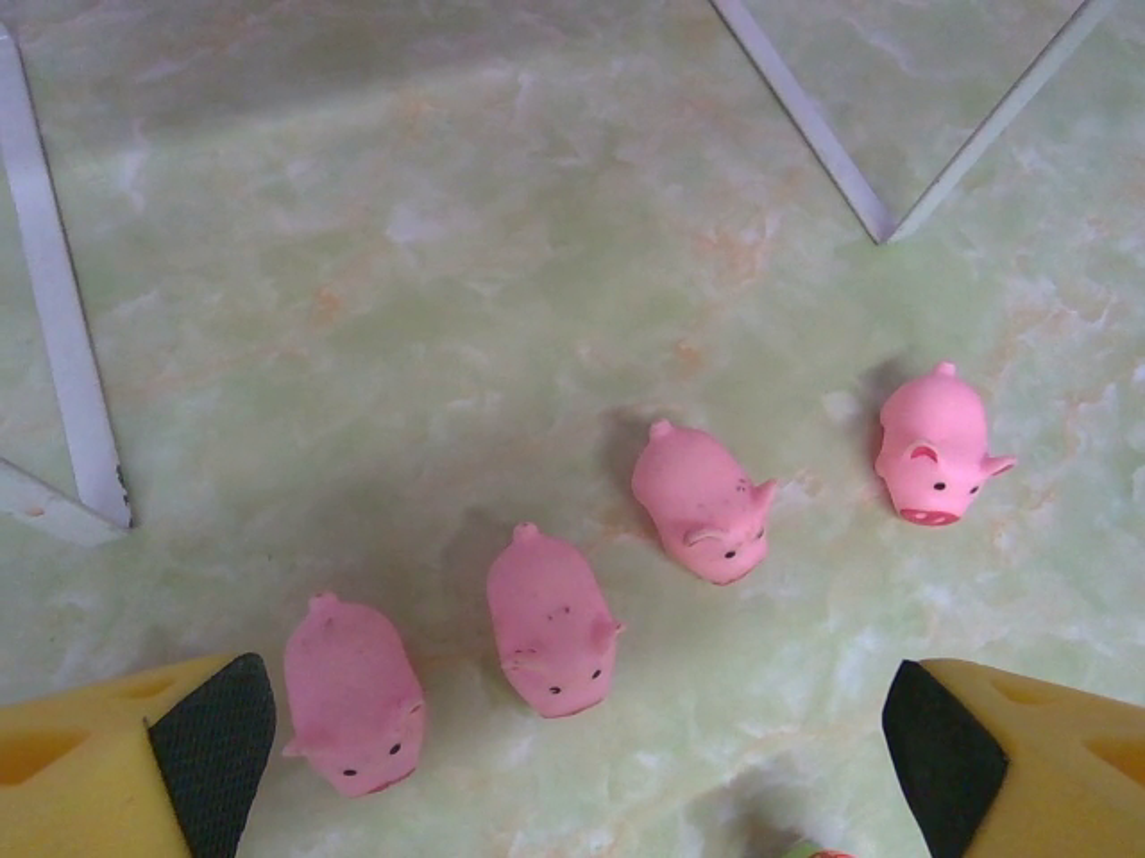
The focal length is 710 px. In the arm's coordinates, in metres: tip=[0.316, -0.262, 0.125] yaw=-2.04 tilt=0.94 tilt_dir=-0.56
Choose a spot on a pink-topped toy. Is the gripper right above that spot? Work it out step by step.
Pink-topped toy: pixel (932, 463)
Where the gripper would land: (536, 692)
Gap right in the picture ≈ 0.116 m
Gap up in the picture ≈ 0.065 m
Picture right, in the arm's axes = (cos(yaw), sin(yaw)) = (cos(-2.04), sin(-2.04)) = (-0.452, -0.892)
Picture up, in the arm's axes = (-sin(yaw), cos(yaw)) = (0.892, -0.452)
Move = gap right × picture right + gap up × picture up = 0.116 × (-0.452, -0.892) + 0.065 × (0.892, -0.452) = (0.006, -0.133) m
New position = tip + move = (0.316, -0.262) + (0.006, -0.133) = (0.322, -0.395) m
Length of the move = √(0.006² + (-0.133)²) = 0.133 m
Lined up (within 0.02 m)? 0.133 ≥ 0.02, so no
